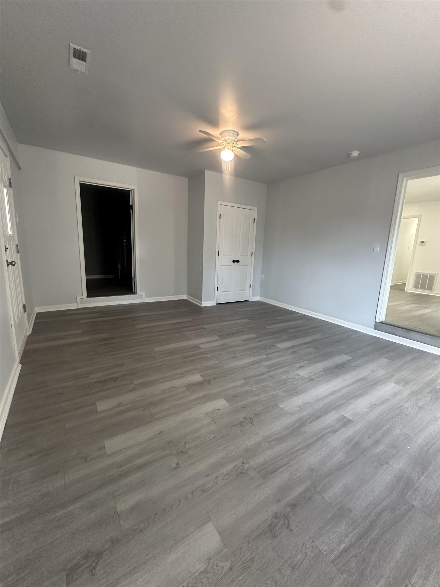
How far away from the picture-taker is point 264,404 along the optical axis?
203cm

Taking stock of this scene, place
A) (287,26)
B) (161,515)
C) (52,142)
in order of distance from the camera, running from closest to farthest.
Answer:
(161,515)
(287,26)
(52,142)

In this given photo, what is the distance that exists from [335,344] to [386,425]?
1569mm

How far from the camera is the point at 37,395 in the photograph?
6.63ft

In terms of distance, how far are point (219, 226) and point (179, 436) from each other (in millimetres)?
4154

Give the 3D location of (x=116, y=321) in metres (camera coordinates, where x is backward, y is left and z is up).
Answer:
(-3.96, 1.70, -0.46)

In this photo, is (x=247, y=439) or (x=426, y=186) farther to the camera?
(x=426, y=186)

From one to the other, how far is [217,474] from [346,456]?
2.82 feet

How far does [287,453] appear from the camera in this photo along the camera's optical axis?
1.57 metres

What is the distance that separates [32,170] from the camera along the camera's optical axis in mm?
3914

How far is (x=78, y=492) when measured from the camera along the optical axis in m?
1.26

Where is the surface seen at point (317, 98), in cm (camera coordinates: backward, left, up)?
(-232, -94, 188)

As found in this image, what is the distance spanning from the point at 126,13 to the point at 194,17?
0.44m

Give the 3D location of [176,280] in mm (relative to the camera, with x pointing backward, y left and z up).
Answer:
(-5637, 1010, 295)

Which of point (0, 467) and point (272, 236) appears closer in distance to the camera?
point (0, 467)

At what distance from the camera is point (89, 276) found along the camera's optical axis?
307 inches

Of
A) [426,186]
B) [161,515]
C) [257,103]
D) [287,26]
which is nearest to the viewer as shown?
[161,515]

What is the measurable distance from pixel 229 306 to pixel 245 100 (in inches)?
141

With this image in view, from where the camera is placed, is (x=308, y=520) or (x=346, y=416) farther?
(x=346, y=416)

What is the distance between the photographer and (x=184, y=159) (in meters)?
4.07

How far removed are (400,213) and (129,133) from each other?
12.8 feet

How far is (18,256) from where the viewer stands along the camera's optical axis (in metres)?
3.18

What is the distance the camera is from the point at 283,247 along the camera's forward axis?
5.30 metres
